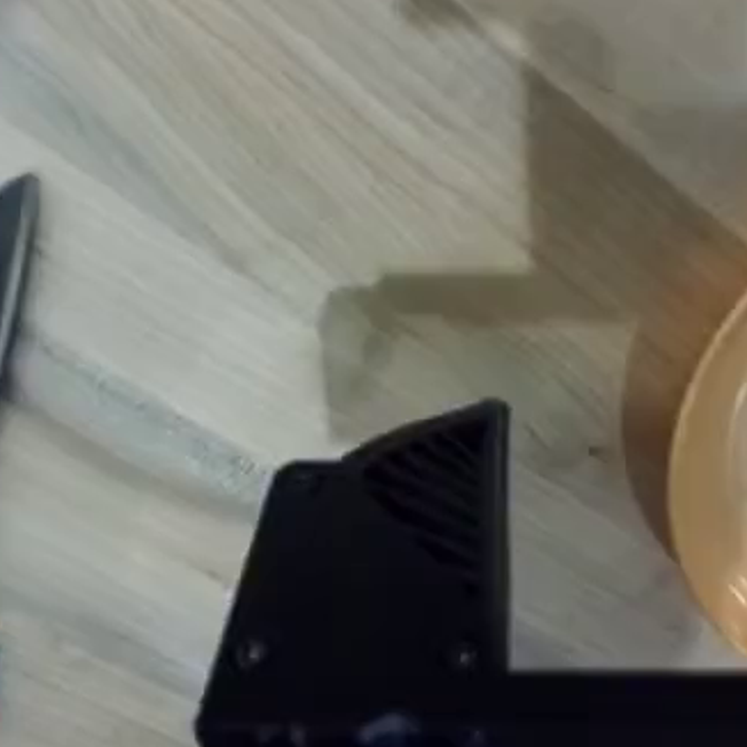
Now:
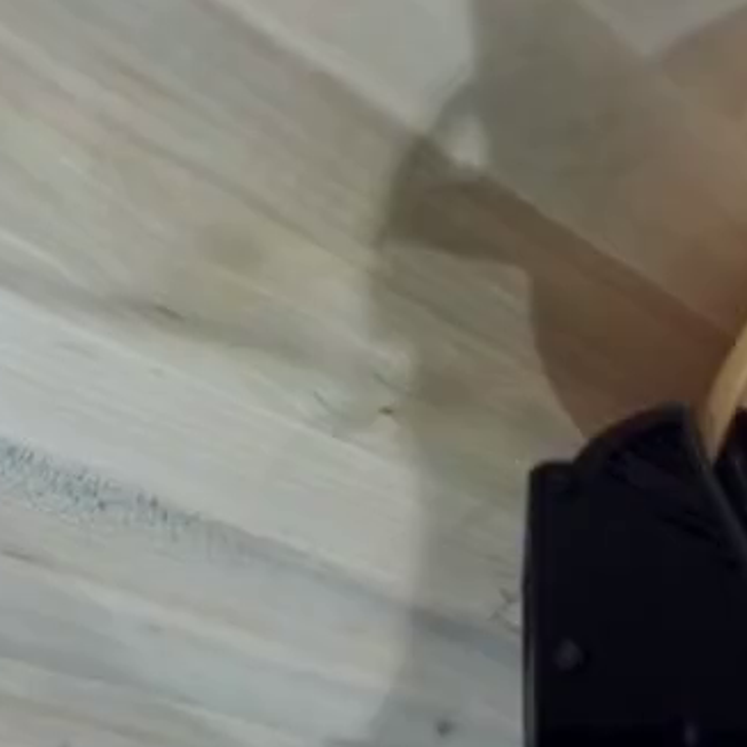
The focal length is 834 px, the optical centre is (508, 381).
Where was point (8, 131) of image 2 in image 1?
[311, 147]
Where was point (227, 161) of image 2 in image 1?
[494, 188]
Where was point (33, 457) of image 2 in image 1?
[253, 467]
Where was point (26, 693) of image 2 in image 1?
[179, 733]
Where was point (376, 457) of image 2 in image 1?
[575, 500]
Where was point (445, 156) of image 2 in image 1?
[689, 198]
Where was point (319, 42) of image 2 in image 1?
[595, 85]
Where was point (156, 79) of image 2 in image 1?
[449, 109]
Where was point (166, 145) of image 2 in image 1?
[443, 170]
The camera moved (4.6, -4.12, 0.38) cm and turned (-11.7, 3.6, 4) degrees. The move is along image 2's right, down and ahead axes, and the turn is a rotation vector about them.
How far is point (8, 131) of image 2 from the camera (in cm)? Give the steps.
Same point in image 1: (311, 147)
Lens distortion: small
With the camera's turn undone = (311, 147) rotated by (11.7, -3.6, -4) degrees = (212, -39)
Parallax in x = 212 - 8 = 204 px
Pixels from centre = 212 - 508 = -296 px
Depth = (focal length * move right - pixels from centre * move ahead) / parallax = (834 * 4.6 - (-296) * 0.38) / 204 = (3836.4 - (-112.48)) / 204 = 3948.88 / 204 = 19.4 cm
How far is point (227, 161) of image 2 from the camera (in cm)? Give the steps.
Same point in image 1: (494, 188)
Lens distortion: small
With the camera's turn undone = (494, 188) rotated by (11.7, -3.6, -4) degrees = (418, -1)
Parallax in x = 418 - 227 = 191 px
Pixels from centre = 418 - 508 = -90 px
Depth = (focal length * move right - pixels from centre * move ahead) / parallax = (834 * 4.6 - (-90) * 0.38) / 191 = (3836.4 - (-34.2)) / 191 = 3870.6 / 191 = 20.3 cm
